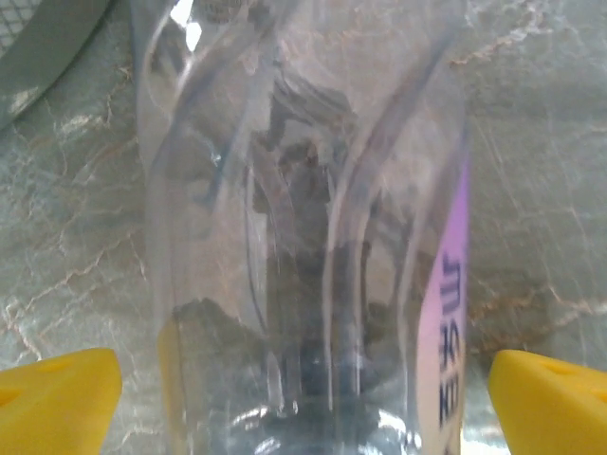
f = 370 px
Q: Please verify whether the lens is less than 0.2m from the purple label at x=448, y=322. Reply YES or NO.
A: YES
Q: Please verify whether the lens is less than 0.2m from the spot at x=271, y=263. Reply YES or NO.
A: YES
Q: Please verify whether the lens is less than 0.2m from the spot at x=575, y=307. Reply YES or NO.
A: YES
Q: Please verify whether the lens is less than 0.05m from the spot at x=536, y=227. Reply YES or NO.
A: NO
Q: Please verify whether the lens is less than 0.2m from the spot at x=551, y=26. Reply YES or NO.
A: YES
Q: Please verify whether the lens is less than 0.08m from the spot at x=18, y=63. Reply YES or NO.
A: NO
